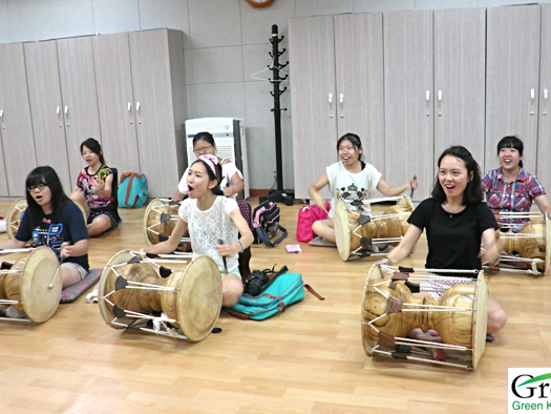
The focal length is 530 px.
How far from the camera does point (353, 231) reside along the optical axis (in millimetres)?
4370

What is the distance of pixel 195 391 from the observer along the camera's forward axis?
8.31ft

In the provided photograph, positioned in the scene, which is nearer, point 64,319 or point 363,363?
point 363,363

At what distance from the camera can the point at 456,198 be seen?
2.87 meters

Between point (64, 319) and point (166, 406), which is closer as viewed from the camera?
point (166, 406)

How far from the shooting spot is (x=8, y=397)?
259cm

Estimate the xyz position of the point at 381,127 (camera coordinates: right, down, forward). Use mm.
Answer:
(1353, -1010, 6635)

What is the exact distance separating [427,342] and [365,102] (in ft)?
15.1

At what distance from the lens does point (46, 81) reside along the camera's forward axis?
792cm

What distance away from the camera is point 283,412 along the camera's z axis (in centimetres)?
230

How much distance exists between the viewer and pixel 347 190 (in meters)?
4.78

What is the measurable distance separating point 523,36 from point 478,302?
15.6 feet

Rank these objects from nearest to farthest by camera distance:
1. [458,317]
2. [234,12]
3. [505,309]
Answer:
1. [458,317]
2. [505,309]
3. [234,12]

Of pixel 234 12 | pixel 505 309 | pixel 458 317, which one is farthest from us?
pixel 234 12

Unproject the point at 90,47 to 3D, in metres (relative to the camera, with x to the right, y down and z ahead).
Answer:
(-2.60, -2.25, 7.61)

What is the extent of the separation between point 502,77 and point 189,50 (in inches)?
170

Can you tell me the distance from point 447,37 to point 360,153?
2.46 meters

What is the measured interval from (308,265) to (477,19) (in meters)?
3.80

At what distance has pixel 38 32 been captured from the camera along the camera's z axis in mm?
8381

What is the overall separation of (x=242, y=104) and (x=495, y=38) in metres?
3.50

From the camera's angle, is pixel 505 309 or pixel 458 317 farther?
pixel 505 309

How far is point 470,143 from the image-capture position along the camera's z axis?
6.35 meters

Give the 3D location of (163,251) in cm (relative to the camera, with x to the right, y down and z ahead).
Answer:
(-70, 28, 334)
